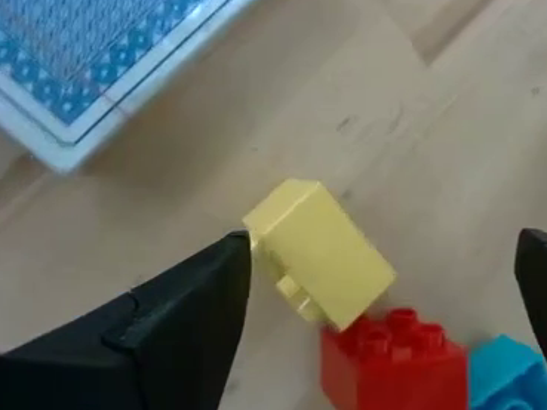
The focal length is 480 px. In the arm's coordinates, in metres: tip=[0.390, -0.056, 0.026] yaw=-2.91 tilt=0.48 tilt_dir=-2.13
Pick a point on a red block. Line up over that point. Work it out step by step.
Red block: pixel (395, 382)
Going straight down, the gripper lands at: (374, 243)
Error right in the image ≈ 0.006 m
Error up in the image ≈ -0.035 m
Image right, in the arm's axes = (cos(yaw), sin(yaw)) = (cos(-2.91), sin(-2.91)) = (-0.973, -0.230)
Image up, in the arm's axes = (-sin(yaw), cos(yaw)) = (0.230, -0.973)
Move = error right × image right + error up × image up = 0.006 × (-0.973, -0.230) + (-0.035) × (0.230, -0.973) = (-0.014, 0.033) m
Target = tip + move = (0.390, -0.056) + (-0.014, 0.033) = (0.376, -0.023) m
Length of the move = √((-0.014)² + 0.033²) = 0.036 m
Lined up to begin with (within 0.02 m)? 0.036 ≥ 0.02, so no
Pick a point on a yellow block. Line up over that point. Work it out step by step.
Yellow block: pixel (332, 273)
Going straight down, the gripper lands at: (374, 243)
Error right in the image ≈ -0.011 m
Error up in the image ≈ -0.006 m
Image right, in the arm's axes = (cos(yaw), sin(yaw)) = (cos(-2.91), sin(-2.91)) = (-0.973, -0.230)
Image up, in the arm's axes = (-sin(yaw), cos(yaw)) = (0.230, -0.973)
Move = error right × image right + error up × image up = -0.011 × (-0.973, -0.230) + (-0.006) × (0.230, -0.973) = (0.009, 0.008) m
Target = tip + move = (0.390, -0.056) + (0.009, 0.008) = (0.399, -0.048) m
Length of the move = √(0.009² + 0.008²) = 0.012 m
Lined up to begin with (within 0.02 m)? 0.012 < 0.02, so yes
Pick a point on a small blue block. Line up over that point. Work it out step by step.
Small blue block: pixel (513, 391)
Going straight down, the gripper lands at: (374, 243)
Error right in the image ≈ 0.053 m
Error up in the image ≈ -0.051 m
Image right, in the arm's axes = (cos(yaw), sin(yaw)) = (cos(-2.91), sin(-2.91)) = (-0.973, -0.230)
Image up, in the arm's axes = (-sin(yaw), cos(yaw)) = (0.230, -0.973)
Move = error right × image right + error up × image up = 0.053 × (-0.973, -0.230) + (-0.051) × (0.230, -0.973) = (-0.063, 0.037) m
Target = tip + move = (0.390, -0.056) + (-0.063, 0.037) = (0.327, -0.019) m
Length of the move = √((-0.063)² + 0.037²) = 0.073 m
Lined up to begin with (within 0.02 m)? 0.073 ≥ 0.02, so no
